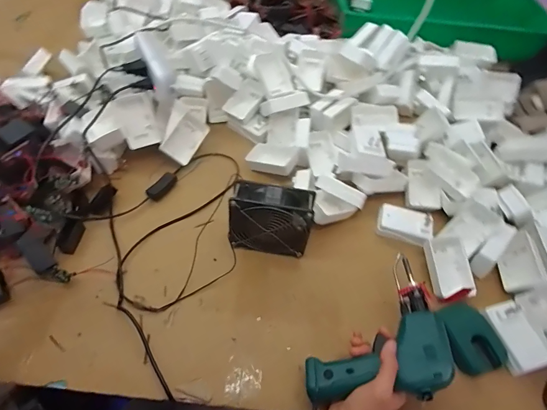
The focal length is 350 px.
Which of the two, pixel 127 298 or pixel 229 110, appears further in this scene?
pixel 229 110

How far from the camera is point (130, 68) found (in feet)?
2.093

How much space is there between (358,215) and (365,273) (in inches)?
4.59

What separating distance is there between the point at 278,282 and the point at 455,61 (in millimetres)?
617

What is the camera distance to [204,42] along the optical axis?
68.1 centimetres

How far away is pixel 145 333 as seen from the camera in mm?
467

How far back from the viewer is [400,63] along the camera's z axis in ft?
2.593

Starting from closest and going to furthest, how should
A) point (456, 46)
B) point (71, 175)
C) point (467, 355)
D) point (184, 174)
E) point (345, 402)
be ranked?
point (345, 402), point (467, 355), point (71, 175), point (184, 174), point (456, 46)

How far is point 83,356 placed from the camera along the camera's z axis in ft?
1.471

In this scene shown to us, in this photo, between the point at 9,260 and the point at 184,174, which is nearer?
the point at 9,260

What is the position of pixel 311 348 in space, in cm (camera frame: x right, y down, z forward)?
(5.2, 19.6, 47.5)

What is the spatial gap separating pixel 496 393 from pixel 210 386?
36.9cm

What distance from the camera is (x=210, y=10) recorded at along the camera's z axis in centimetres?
86.5

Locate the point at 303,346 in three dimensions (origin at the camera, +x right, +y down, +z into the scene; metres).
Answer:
(0.041, 0.194, 0.476)

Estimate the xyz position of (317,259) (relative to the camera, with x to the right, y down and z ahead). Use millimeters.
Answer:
(70, 87, 554)

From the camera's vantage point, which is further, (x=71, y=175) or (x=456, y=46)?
(x=456, y=46)

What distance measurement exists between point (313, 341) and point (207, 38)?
1.940 ft

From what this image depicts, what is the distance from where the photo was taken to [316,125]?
68.4 centimetres

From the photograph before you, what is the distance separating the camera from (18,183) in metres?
0.512

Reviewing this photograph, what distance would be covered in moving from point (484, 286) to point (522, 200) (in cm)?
16.3

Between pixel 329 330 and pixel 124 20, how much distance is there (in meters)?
0.795

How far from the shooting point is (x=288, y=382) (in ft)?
1.467

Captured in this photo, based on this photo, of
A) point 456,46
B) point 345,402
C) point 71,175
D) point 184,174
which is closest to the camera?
point 345,402
